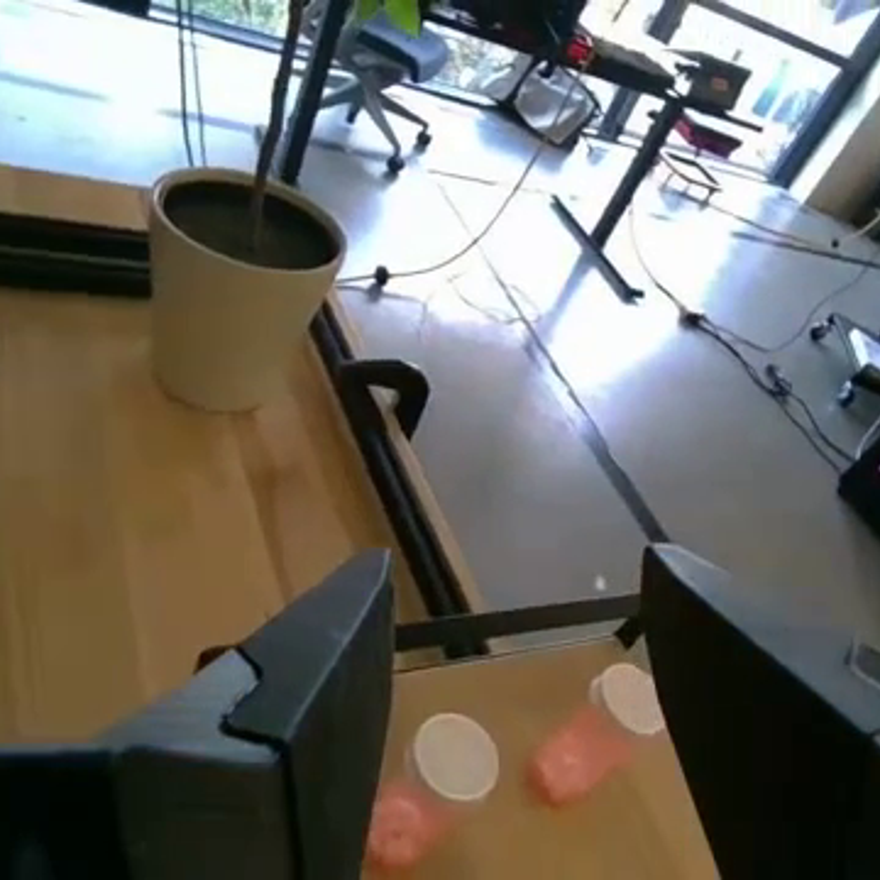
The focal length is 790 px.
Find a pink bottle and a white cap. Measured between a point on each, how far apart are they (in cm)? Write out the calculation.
Pink bottle: pixel (595, 741), depth ≈ 27.5 cm
White cap: pixel (453, 754), depth ≈ 22.9 cm
Gap in the image plane ≈ 5.1 cm
Depth gap = 27.5 − 22.9 = 4.6 cm
Distance = √(gap in the image plane² + depth gap²) = √(5.1² + 4.6²) = 6.9 cm
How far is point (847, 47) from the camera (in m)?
4.83
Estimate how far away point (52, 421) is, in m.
0.53
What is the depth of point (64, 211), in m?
0.71
